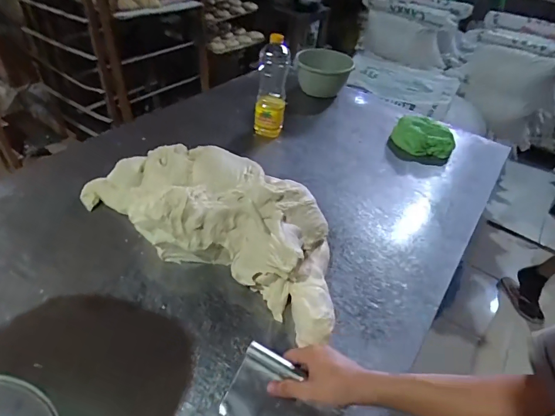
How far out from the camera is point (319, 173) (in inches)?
37.24

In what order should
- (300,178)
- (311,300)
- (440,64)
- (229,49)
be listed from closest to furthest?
1. (311,300)
2. (300,178)
3. (440,64)
4. (229,49)

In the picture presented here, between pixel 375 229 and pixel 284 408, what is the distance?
427 mm

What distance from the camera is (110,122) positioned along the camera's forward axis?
6.323ft

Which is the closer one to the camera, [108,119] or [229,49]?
[108,119]

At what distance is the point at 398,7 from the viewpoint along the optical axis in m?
1.78

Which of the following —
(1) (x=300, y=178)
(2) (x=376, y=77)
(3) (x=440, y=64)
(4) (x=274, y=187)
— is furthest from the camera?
(3) (x=440, y=64)

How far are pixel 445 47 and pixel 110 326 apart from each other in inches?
79.25

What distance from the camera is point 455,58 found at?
2.02m

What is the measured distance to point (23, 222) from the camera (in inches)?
27.88

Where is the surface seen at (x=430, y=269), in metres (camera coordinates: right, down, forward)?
(0.310, 0.125, 0.726)

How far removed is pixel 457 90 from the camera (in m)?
1.50

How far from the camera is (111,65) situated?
1776mm

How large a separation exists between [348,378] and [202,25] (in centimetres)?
212.7

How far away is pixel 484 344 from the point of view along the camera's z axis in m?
1.62

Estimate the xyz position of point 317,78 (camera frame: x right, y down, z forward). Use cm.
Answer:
(13.5, -43.7, 120.8)

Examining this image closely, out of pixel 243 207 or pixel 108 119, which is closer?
pixel 243 207

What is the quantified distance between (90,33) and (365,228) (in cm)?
154.8

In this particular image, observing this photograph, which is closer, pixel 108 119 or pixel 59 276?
pixel 59 276

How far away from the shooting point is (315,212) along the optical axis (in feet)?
2.22

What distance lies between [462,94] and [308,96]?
716mm

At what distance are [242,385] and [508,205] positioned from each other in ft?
7.84

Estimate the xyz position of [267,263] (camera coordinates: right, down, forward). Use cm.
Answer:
(-1.6, 9.0, 58.5)
